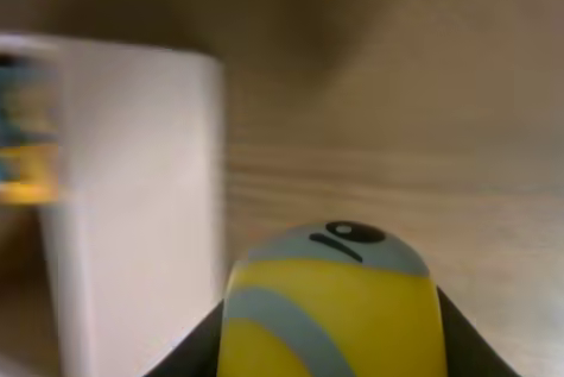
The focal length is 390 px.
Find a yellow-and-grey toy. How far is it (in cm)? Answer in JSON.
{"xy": [330, 312], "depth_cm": 7.1}
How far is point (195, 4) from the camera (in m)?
0.218
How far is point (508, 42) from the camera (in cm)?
16.4
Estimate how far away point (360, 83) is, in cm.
19.2
